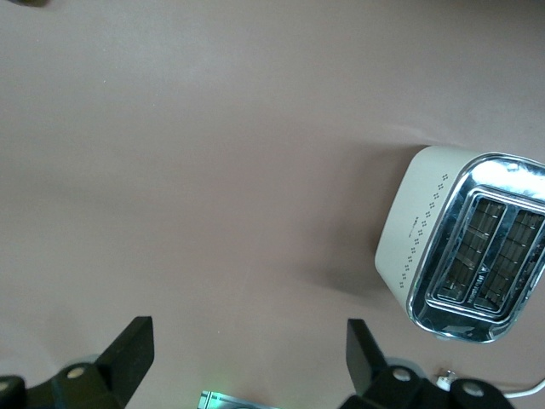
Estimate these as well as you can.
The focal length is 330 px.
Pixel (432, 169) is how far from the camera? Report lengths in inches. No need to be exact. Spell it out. eighteen inches
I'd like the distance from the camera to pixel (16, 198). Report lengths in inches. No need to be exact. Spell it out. twenty-three inches
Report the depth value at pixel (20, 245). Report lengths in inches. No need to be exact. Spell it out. twenty-four inches
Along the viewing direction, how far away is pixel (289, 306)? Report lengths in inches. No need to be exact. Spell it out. twenty-five inches
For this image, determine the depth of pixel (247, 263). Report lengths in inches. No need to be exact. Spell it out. twenty-four inches
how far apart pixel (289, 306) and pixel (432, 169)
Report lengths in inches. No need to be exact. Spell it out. fourteen inches
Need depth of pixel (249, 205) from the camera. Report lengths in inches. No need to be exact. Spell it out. twenty-three inches
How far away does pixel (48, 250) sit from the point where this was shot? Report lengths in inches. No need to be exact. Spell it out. twenty-four inches
